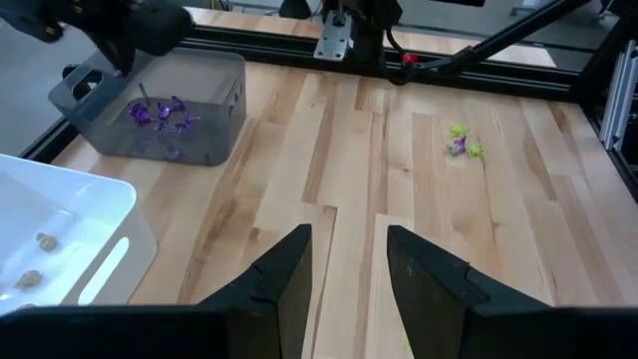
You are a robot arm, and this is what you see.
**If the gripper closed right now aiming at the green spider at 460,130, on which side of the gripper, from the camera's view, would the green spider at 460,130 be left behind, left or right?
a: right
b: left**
a: right

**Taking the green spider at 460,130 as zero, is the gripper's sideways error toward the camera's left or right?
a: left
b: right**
a: left

